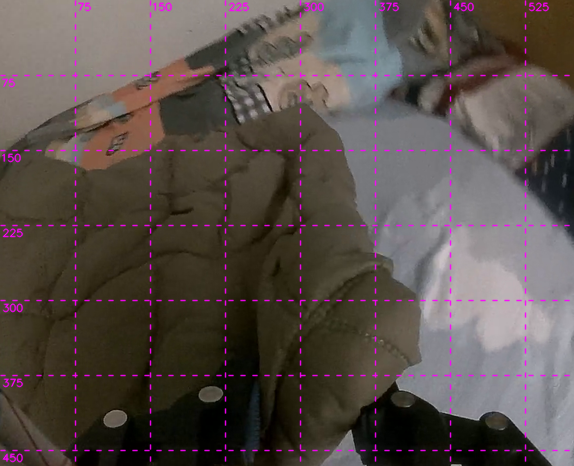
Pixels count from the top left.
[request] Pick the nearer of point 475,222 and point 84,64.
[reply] point 475,222
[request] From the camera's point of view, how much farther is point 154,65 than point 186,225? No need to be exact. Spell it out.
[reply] twenty-four inches
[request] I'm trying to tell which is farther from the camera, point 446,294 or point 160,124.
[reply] point 160,124
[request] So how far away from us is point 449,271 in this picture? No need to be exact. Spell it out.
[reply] ten inches
